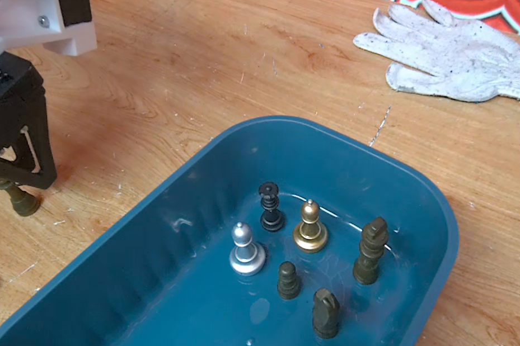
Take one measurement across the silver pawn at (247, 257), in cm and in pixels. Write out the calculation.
Physical span ≈ 3.3 cm
Edges: (246, 275), (250, 228)
Span in the image = √((250 − 246)² + (275 − 228)²) = 47 px
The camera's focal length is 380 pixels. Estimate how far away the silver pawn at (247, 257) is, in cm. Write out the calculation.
Depth = focal length × physical span / span in the image = 380 × 3.3 / 47 = 26.7 cm
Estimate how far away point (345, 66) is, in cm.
41.7
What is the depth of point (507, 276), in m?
0.260
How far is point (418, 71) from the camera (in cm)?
39.3
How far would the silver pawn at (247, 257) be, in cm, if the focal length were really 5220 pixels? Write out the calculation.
Depth = focal length × physical span / span in the image = 5220 × 3.3 / 47 = 366.5 cm
